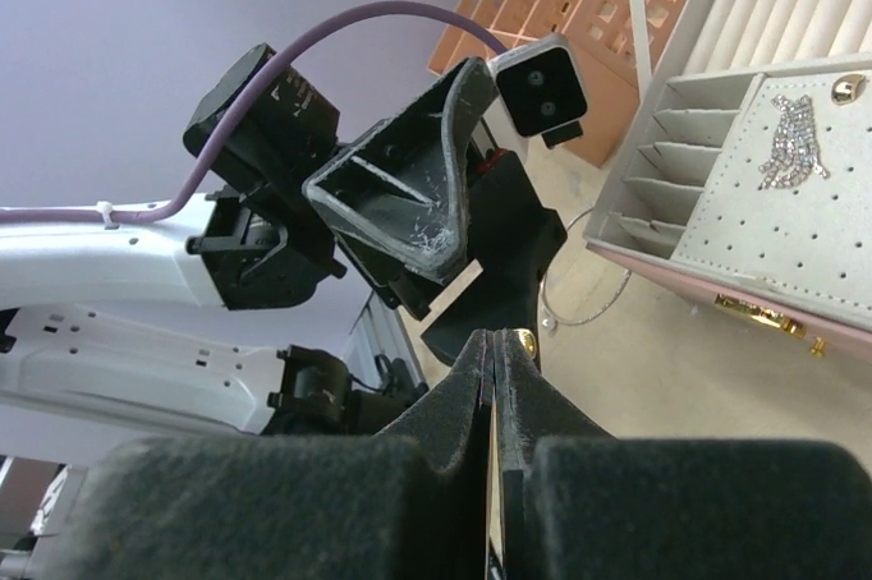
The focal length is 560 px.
Operator: For a person standing where the camera is and facing the same way, which hand, right or left, is nearer to the sparkly silver earring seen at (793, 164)?
Robot: right
Operator: Suppose the arm on whichever side of the frame is closer handles the sparkly silver earring. Is that the right-side arm?
Robot: yes
